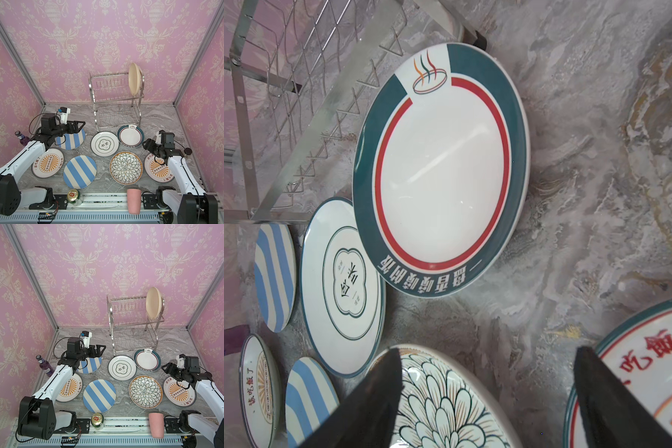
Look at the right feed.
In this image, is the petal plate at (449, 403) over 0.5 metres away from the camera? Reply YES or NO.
NO
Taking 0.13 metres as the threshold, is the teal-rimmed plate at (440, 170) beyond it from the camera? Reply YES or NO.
YES
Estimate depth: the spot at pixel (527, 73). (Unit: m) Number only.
0.183
